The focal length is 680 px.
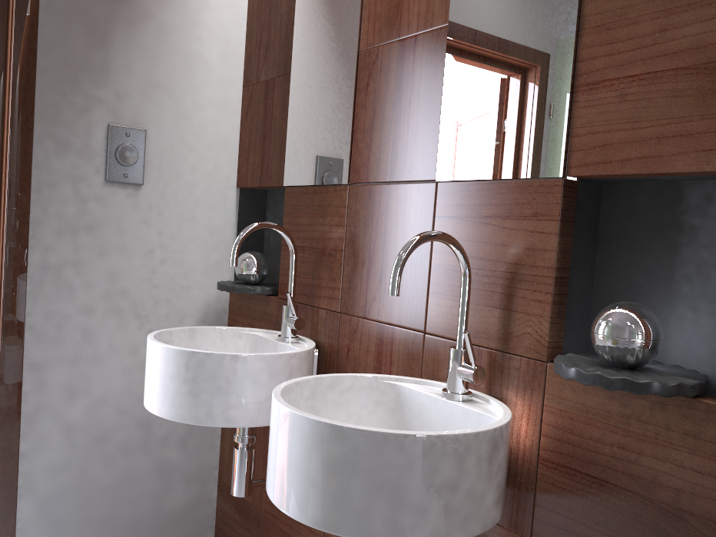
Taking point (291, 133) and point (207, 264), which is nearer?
point (291, 133)

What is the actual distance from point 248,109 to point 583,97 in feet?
4.06

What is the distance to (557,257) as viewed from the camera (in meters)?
1.18

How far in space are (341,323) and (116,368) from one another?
0.76 meters

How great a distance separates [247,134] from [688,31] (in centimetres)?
140

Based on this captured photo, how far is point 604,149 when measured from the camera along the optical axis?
1.10 metres

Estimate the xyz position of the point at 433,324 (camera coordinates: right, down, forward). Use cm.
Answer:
(16, 12, 141)

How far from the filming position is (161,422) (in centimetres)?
210

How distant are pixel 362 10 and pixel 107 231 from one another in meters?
0.95

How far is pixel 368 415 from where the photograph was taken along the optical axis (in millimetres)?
1386

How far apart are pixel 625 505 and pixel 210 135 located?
158 centimetres

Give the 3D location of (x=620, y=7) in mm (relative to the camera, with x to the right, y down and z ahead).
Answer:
(415, -414, 1092)

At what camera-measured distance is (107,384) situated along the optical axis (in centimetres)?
199

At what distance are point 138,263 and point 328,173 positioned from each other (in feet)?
2.23

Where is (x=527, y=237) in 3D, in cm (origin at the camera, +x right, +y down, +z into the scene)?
(30, -6, 122)

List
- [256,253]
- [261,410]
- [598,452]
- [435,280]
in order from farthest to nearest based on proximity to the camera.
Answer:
[256,253] → [261,410] → [435,280] → [598,452]

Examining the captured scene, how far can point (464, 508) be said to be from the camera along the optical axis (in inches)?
40.3

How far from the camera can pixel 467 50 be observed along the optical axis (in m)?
1.35

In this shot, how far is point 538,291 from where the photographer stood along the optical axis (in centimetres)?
120

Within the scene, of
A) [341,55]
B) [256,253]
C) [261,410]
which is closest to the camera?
[261,410]

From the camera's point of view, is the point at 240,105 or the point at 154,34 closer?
the point at 154,34

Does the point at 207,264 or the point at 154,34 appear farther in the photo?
the point at 207,264

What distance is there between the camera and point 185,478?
7.09ft
